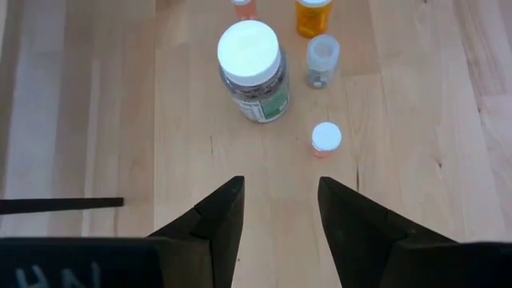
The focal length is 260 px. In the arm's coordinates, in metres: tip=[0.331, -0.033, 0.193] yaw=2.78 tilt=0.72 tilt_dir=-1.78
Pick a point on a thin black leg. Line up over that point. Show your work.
Thin black leg: at (14, 206)
Spot straight below the gripper: (291, 223)
Error right in the picture ≈ -0.197 m
Error up in the picture ≈ 0.004 m
Picture right, in the arm's axes = (cos(yaw), sin(yaw)) = (cos(2.78), sin(2.78)) = (-0.935, 0.354)
Picture up, in the arm's axes = (-sin(yaw), cos(yaw)) = (-0.354, -0.935)
Move = error right × picture right + error up × picture up = -0.197 × (-0.935, 0.354) + 0.004 × (-0.354, -0.935) = (0.183, -0.073) m
Goal = tip + move = (0.331, -0.033) + (0.183, -0.073) = (0.514, -0.106) m
Length of the move = √(0.183² + (-0.073)²) = 0.197 m
Lined up already (within 0.02 m)? 0.197 ≥ 0.02, so no
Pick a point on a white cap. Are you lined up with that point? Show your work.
White cap: at (248, 48)
Spot straight below the gripper: (291, 223)
Error right in the picture ≈ -0.025 m
Error up in the picture ≈ 0.123 m
Picture right, in the arm's axes = (cos(yaw), sin(yaw)) = (cos(2.78), sin(2.78)) = (-0.935, 0.354)
Picture up, in the arm's axes = (-sin(yaw), cos(yaw)) = (-0.354, -0.935)
Move = error right × picture right + error up × picture up = -0.025 × (-0.935, 0.354) + 0.123 × (-0.354, -0.935) = (-0.020, -0.124) m
Goal = tip + move = (0.331, -0.033) + (-0.020, -0.124) = (0.311, -0.157) m
Length of the move = √((-0.020)² + (-0.124)²) = 0.126 m
Lined up (within 0.02 m)? 0.126 ≥ 0.02, so no
